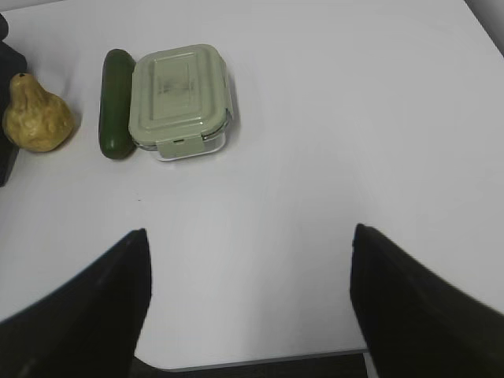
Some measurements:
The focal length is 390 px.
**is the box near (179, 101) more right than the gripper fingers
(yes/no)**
No

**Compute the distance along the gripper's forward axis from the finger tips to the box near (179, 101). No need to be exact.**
About 30 cm.

